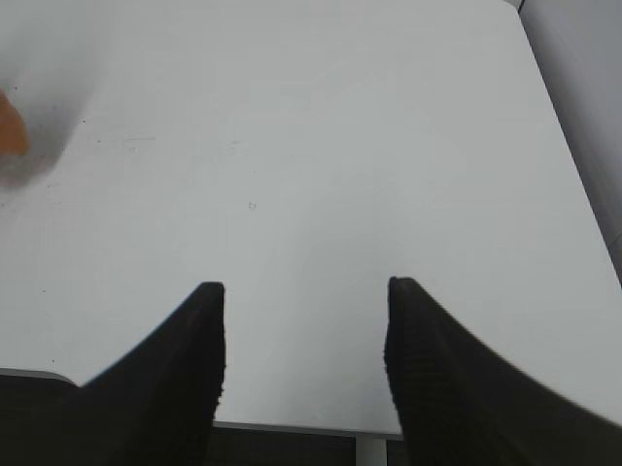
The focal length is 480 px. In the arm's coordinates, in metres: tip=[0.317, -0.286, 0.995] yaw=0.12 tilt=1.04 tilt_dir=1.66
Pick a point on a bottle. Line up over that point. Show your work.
Bottle: pixel (10, 125)
Where the gripper would land: (286, 461)
Gap right in the picture ≈ -0.233 m
Gap up in the picture ≈ 0.247 m
Picture right, in the arm's axes = (cos(yaw), sin(yaw)) = (cos(0.12), sin(0.12)) = (0.993, 0.120)
Picture up, in the arm's axes = (-sin(yaw), cos(yaw)) = (-0.120, 0.993)
Move = gap right * picture right + gap up * picture up = -0.233 * (0.993, 0.120) + 0.247 * (-0.120, 0.993) = (-0.261, 0.217) m
New position = tip + move = (0.317, -0.286) + (-0.261, 0.217) = (0.056, -0.069) m
Length of the move = sqrt((-0.261)^2 + 0.217^2) = 0.339 m
Lined up before moving (within 0.02 m)? 0.339 >= 0.02, so no
